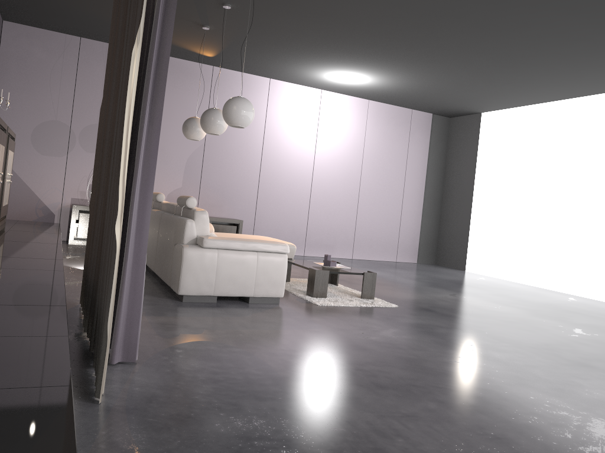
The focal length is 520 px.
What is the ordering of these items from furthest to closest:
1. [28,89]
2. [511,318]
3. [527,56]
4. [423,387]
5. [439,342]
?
1. [28,89]
2. [527,56]
3. [511,318]
4. [439,342]
5. [423,387]

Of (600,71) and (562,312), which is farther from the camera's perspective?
(600,71)

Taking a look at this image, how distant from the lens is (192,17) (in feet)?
20.7

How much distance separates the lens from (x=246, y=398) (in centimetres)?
231

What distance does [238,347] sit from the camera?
10.1ft

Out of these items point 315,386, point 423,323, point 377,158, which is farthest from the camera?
point 377,158

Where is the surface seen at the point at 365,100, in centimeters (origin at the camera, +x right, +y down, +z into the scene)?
(117, -187, 976)

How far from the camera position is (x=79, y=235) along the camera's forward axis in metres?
7.36

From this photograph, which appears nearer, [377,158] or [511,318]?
[511,318]

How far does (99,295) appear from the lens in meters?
2.44

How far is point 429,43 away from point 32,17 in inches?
206

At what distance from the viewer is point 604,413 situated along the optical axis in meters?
2.62

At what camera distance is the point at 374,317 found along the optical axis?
14.6 feet

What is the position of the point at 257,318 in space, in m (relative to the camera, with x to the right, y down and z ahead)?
(-0.34, 0.89, 3.93)

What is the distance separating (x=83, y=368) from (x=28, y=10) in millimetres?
5872

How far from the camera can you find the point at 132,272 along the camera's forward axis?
2.56 meters

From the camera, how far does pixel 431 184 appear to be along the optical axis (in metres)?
10.5

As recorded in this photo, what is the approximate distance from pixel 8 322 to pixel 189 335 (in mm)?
1351

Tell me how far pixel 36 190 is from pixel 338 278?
459cm

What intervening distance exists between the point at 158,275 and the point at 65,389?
3.59 m

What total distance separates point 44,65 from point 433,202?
7.31 meters

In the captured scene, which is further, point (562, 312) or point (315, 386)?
point (562, 312)

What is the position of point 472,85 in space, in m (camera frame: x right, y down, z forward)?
(2.60, -1.77, 7.99)
